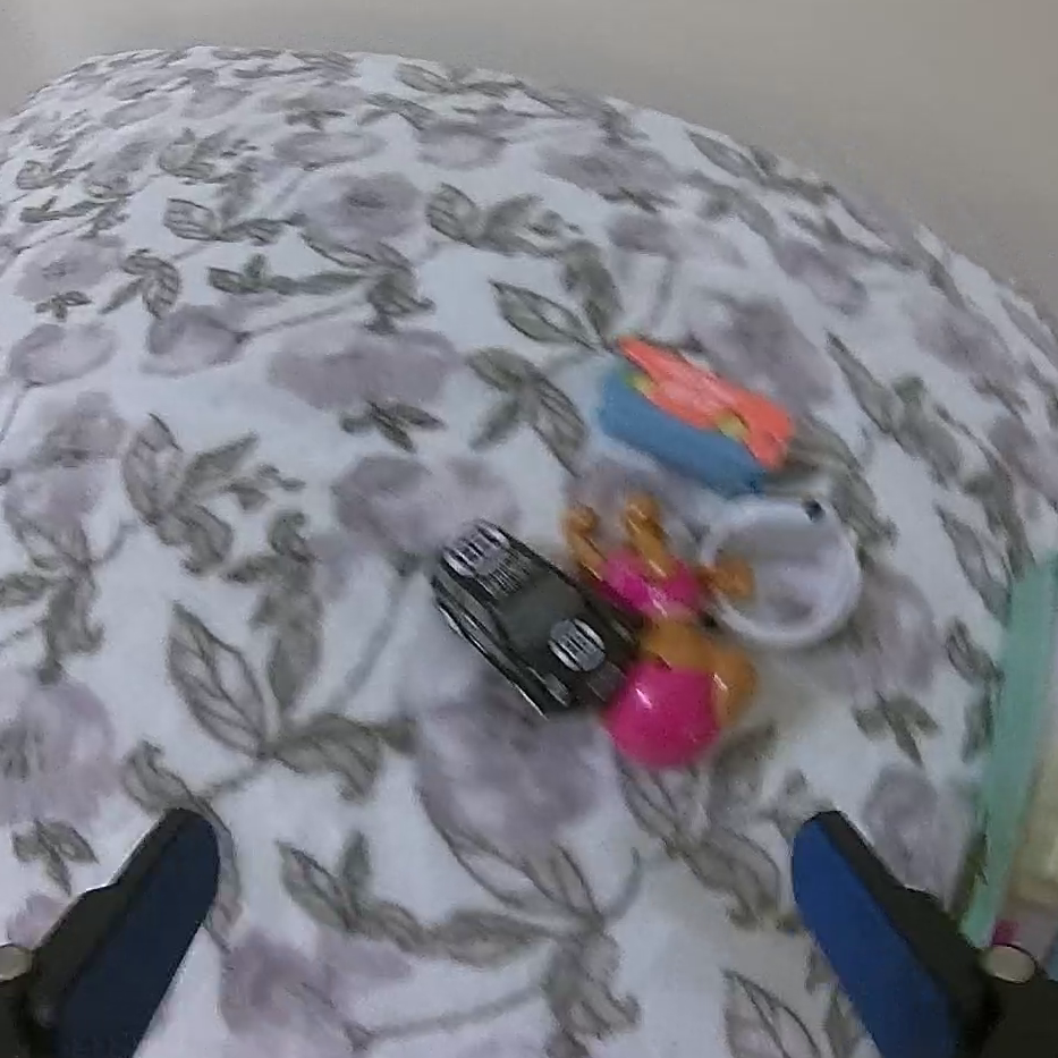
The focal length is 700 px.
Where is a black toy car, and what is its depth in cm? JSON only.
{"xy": [533, 635], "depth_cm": 17.8}
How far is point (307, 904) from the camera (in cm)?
18.8
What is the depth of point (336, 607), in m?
0.223
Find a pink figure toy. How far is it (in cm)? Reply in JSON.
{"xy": [663, 680], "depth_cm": 17.7}
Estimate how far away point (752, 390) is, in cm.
26.2
